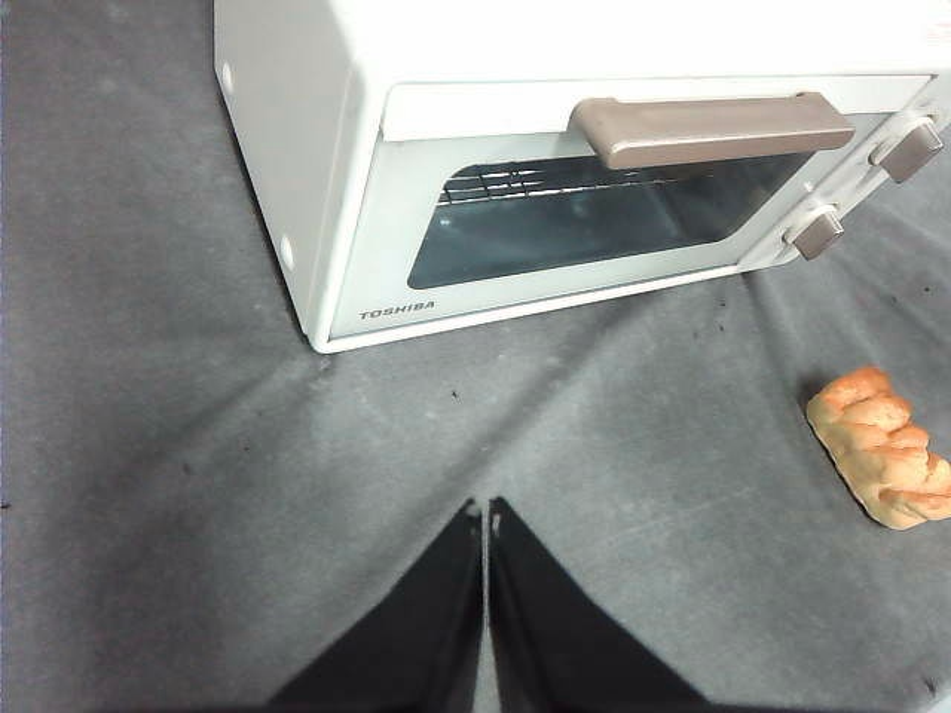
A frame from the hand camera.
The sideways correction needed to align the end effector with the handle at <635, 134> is 5.3 centimetres to the right.
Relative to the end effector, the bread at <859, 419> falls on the right.
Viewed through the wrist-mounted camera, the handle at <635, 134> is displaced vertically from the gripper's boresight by 6.2 centimetres up.
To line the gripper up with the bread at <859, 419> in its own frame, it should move 24.0 centimetres to the right and 11.9 centimetres down.
